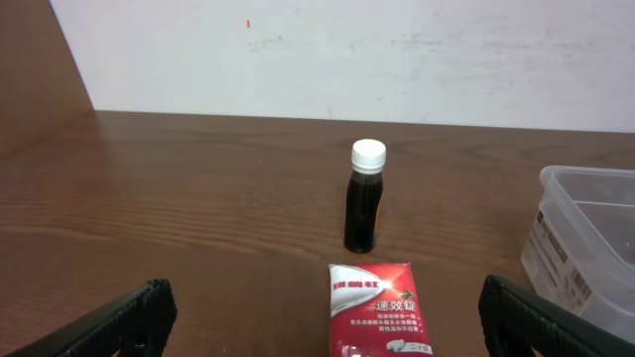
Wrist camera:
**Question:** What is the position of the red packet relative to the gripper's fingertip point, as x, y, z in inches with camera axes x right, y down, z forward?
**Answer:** [1.7, 2.4, 5.5]

